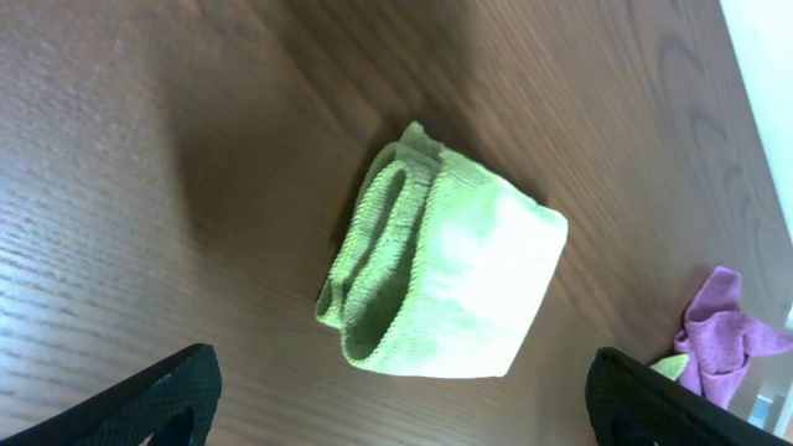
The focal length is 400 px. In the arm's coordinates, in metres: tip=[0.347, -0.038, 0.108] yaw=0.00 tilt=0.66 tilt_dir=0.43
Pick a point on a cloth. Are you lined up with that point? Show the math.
Cloth: at (444, 265)
Going straight down, the gripper lands at: (253, 253)
Gap right in the picture ≈ 0.075 m
Gap up in the picture ≈ -0.006 m
Picture right, in the arm's axes = (cos(yaw), sin(yaw)) = (cos(0.00), sin(0.00)) = (1.000, 0.000)
Picture up, in the arm's axes = (-sin(yaw), cos(yaw)) = (0.000, 1.000)
Move = gap right * picture right + gap up * picture up = 0.075 * (1.000, 0.000) + (-0.006) * (0.000, 1.000) = (0.075, -0.006) m
New position = tip + move = (0.347, -0.038) + (0.075, -0.006) = (0.422, -0.044) m
Distance to move = sqrt(0.075^2 + (-0.006)^2) = 0.075 m
Lined up (within 0.02 m)? 0.075 >= 0.02, so no
